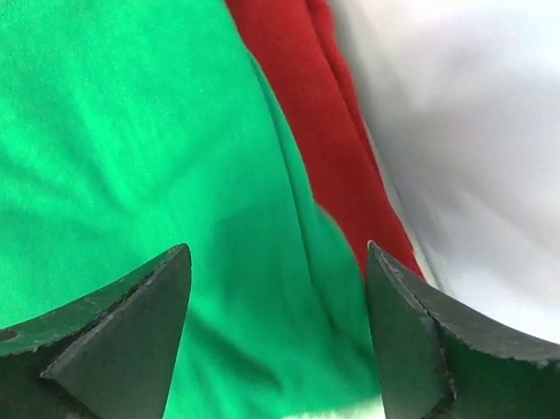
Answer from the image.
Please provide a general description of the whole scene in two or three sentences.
A close view shows a bright green fabric lying partly over a red fabric, with a white surface or material along the right side. Dark gripper fingers extend into the lower part of the view, near the green fabric. The full shape of the fabric items is not visible.
Find the distance between the point seen at (306,124) and the camera. Roughly is fine. Reply in plain English.
22 centimetres, roughly.
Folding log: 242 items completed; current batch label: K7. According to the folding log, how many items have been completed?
The log records 242 items completed.
Which is nearer to the camera, would you say: pixel (403,125) or pixel (45,164)? Reply in plain English.
The nearer one is pixel (45,164).
In this picture, how far from the camera is pixel (547,124)? Roughly is fine. Reply in plain English.
14 centimetres.
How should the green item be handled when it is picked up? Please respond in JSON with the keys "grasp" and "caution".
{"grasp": "Pinch a fold or edge of the green fabric gently and lift it slowly.", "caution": "Avoid catching the red fabric beside it or pulling hard enough to stretch the material."}
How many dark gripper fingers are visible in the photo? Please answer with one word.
Two
